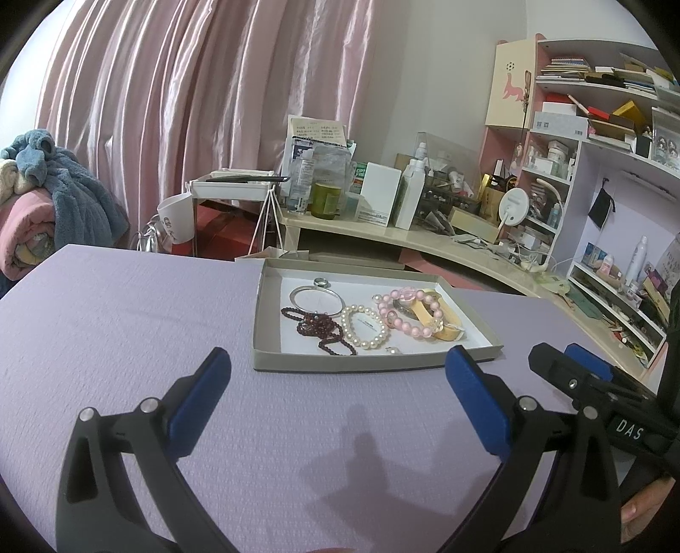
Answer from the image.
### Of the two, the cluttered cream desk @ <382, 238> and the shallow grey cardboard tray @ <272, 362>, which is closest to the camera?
shallow grey cardboard tray

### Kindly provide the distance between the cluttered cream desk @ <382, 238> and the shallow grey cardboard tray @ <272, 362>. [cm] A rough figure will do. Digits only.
57

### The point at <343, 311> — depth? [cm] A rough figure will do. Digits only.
33

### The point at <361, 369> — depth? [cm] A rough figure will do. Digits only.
24

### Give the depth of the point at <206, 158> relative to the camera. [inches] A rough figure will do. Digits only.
33

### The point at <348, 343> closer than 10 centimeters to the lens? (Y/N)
N

